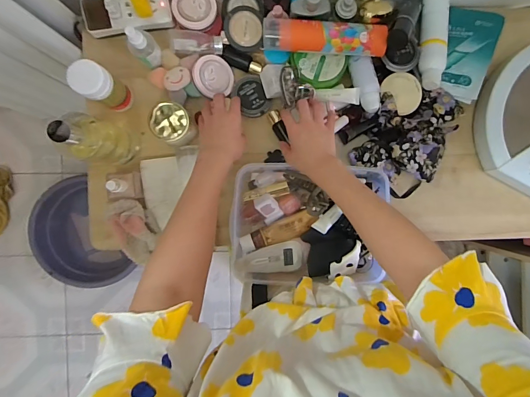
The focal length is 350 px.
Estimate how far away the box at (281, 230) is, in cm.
61.2
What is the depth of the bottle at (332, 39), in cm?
57.7
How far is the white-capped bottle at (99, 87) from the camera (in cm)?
55.9
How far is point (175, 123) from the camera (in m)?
0.575
